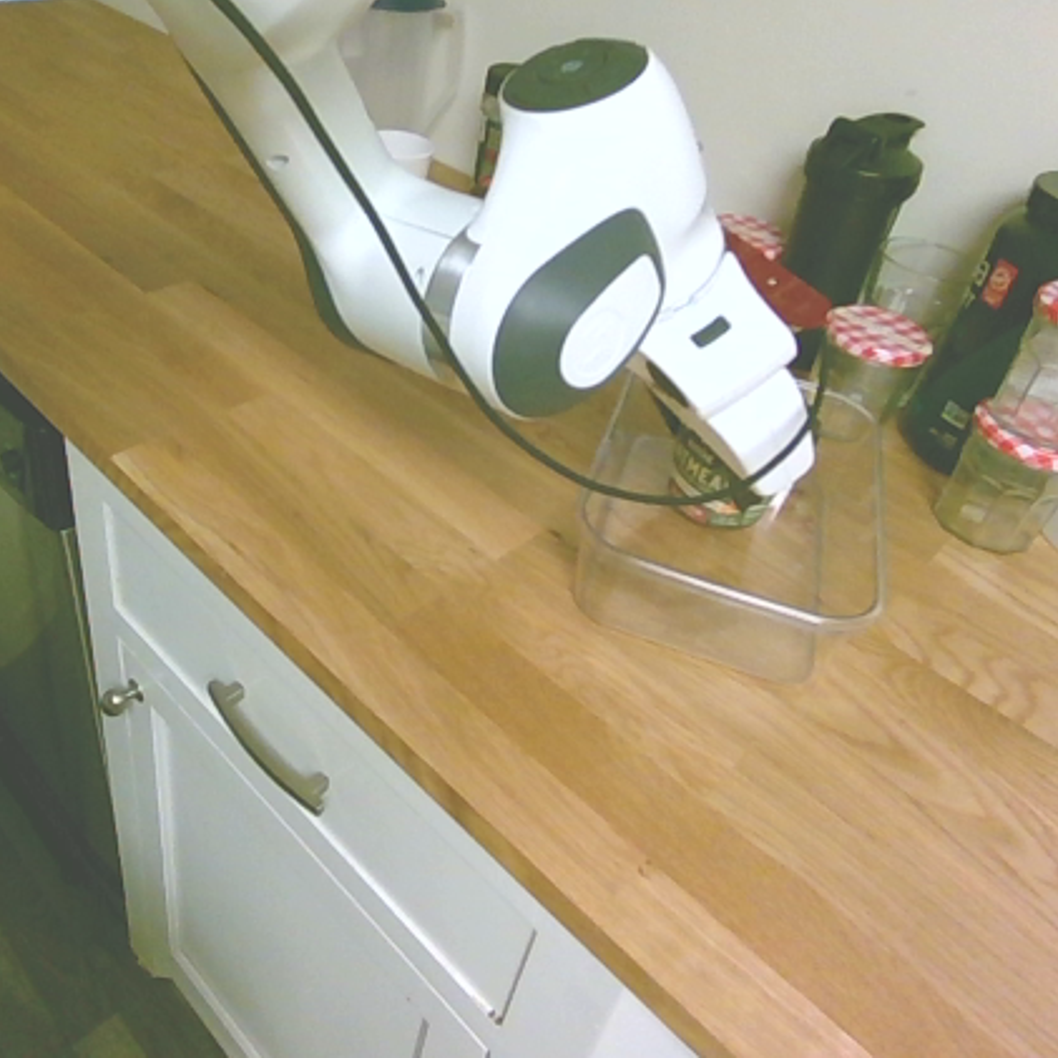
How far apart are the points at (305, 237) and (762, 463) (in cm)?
27.4
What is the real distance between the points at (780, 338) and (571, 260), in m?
0.139
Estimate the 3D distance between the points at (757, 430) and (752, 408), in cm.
1.3
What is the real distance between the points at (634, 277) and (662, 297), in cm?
2.9
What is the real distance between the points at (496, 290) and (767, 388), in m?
0.175
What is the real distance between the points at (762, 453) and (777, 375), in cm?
4.3
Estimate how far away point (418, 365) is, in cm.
50.2
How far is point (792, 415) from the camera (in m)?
0.525
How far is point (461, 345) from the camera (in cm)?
45.8
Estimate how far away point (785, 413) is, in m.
0.523
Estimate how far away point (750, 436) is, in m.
0.524
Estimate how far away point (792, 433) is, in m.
0.531
